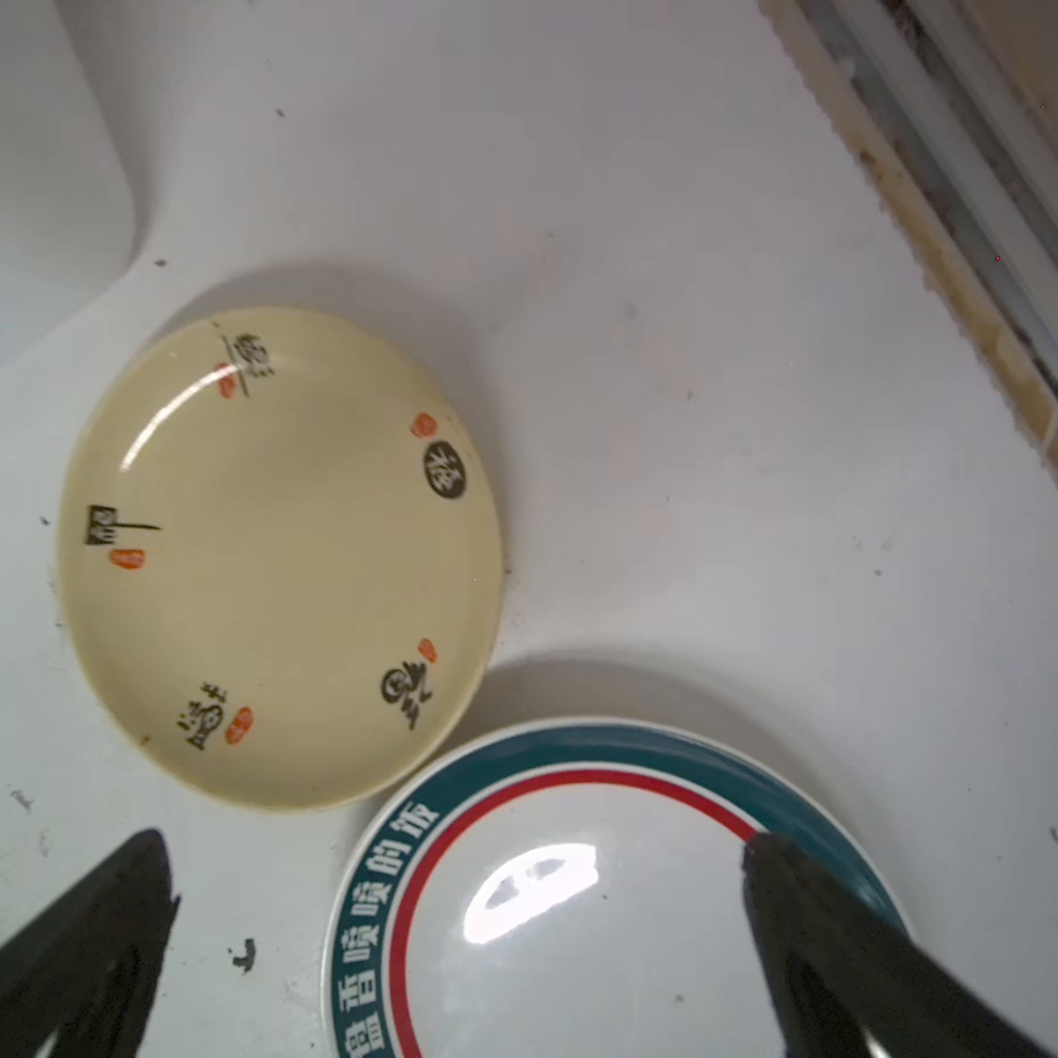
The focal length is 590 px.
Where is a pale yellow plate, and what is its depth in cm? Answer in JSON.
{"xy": [285, 575], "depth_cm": 20.7}
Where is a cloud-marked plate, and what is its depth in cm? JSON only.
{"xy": [538, 923], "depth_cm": 19.9}
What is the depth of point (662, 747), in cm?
17.7
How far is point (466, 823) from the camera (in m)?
0.194
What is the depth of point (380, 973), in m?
0.200
